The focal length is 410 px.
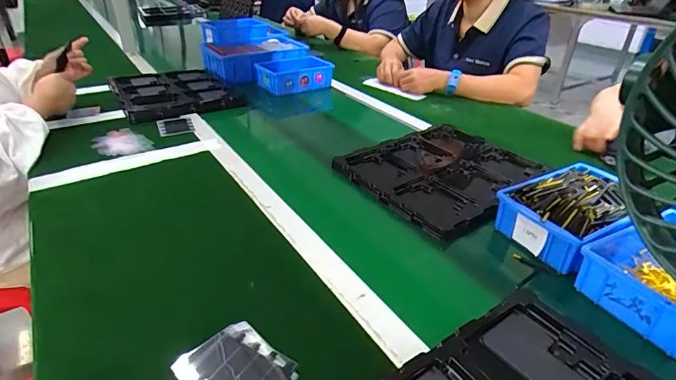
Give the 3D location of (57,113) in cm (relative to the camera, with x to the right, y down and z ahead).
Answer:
(-63.6, -17.2, 92.4)

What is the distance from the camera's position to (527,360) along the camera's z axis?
0.400 meters

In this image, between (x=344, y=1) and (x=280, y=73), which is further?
(x=344, y=1)

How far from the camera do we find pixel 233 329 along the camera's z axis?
0.440 m

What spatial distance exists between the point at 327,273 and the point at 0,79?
0.899 metres

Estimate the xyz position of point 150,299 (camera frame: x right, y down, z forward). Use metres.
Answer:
(-0.241, 0.141, 0.525)

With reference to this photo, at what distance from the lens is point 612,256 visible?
55.8 cm

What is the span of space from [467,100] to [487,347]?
2.893ft

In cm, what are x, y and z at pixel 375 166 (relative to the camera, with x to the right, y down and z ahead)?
(7.3, -4.6, 79.5)

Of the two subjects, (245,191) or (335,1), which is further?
(335,1)

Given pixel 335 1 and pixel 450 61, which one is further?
pixel 335 1

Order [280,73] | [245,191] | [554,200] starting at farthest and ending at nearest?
[280,73] → [245,191] → [554,200]

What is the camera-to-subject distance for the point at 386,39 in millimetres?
1618

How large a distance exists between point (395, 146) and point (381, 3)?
106.8 cm

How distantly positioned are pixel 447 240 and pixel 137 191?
0.516 metres

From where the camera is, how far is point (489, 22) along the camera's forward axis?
129.5cm

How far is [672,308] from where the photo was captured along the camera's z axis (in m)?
0.420

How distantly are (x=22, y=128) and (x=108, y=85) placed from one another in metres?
0.378

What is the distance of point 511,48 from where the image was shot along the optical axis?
4.006 ft

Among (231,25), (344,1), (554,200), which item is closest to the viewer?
(554,200)

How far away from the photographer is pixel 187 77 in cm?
116.4

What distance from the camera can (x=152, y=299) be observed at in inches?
20.68

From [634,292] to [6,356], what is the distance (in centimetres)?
173.9
